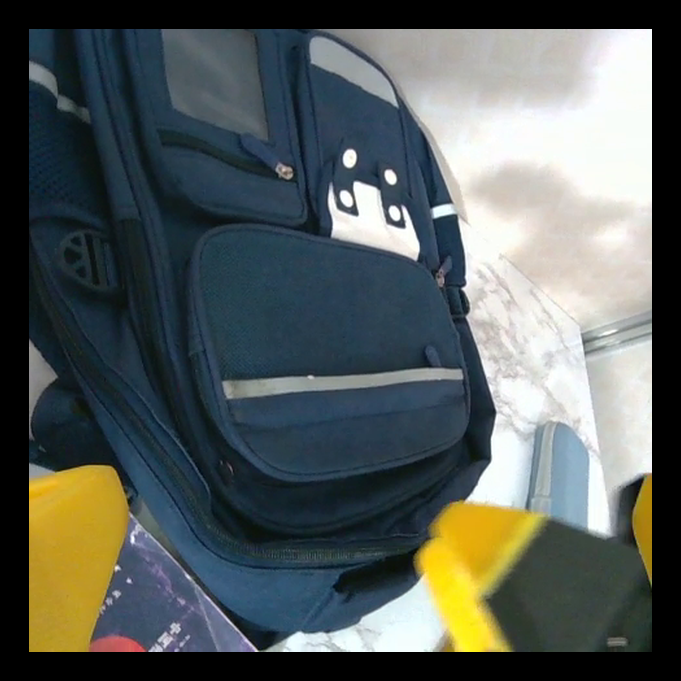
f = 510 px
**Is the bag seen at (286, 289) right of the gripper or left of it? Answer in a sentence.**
Relative to the end effector, the bag seen at (286, 289) falls on the left.

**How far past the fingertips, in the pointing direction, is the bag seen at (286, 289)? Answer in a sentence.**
The along-axis distance from the fingertips to the bag seen at (286, 289) works out to 0.217 m.

